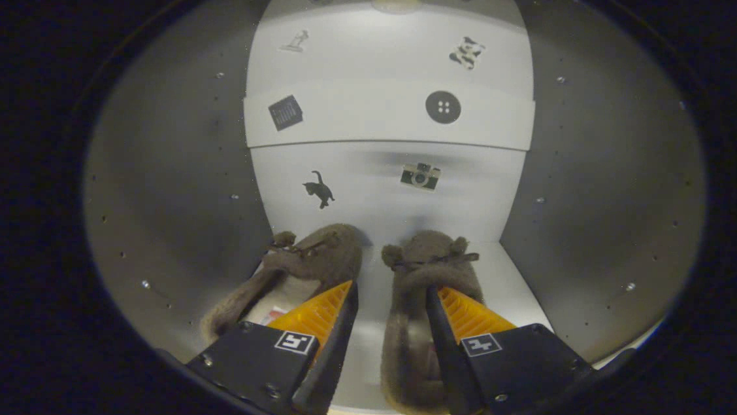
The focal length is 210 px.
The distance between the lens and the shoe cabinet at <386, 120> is 0.210 metres.
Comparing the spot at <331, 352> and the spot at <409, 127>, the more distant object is the spot at <409, 127>.
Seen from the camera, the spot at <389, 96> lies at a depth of 0.197 metres.
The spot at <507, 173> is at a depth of 0.229 metres.
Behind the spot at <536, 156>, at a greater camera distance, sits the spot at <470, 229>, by 0.083 metres.
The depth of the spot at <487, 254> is 0.271 metres.
